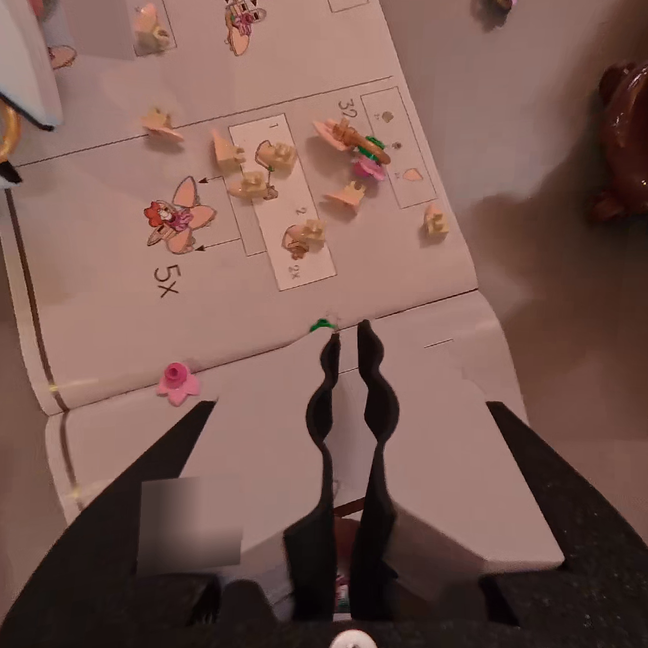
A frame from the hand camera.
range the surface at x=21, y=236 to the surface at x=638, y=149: 24 centimetres
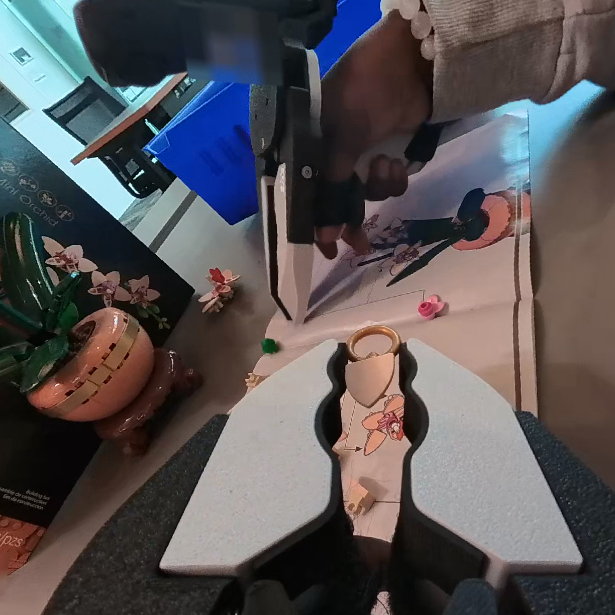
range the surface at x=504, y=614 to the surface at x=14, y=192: 40 centimetres
